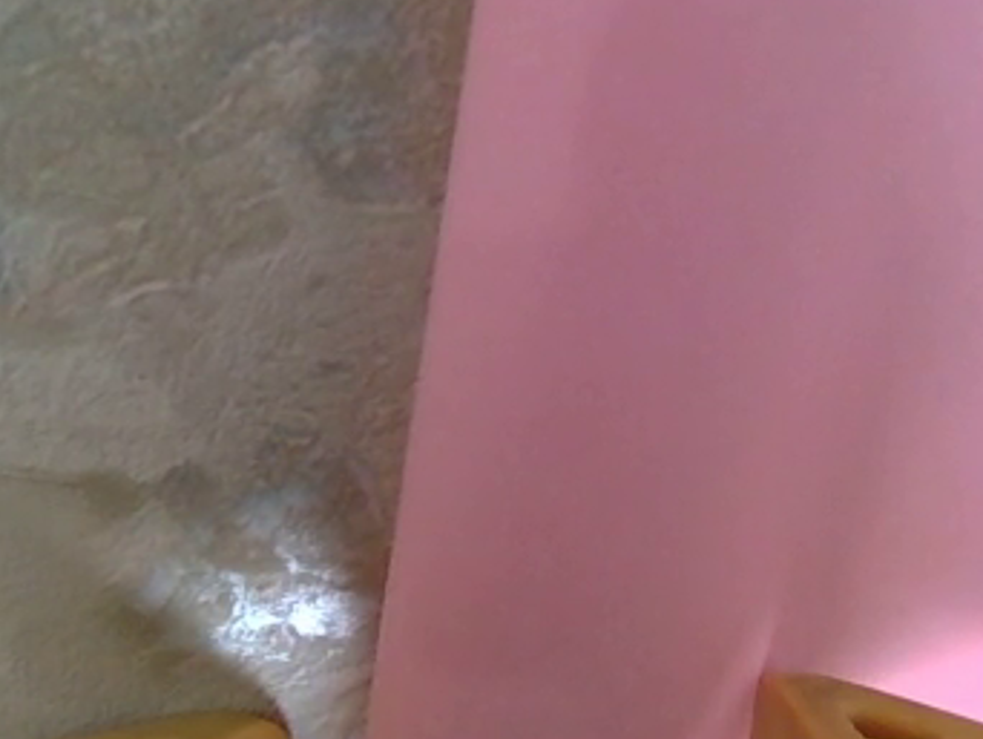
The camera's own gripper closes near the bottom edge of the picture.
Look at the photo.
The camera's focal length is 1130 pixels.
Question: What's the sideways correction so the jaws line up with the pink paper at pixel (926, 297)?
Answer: Right 3.1 cm.

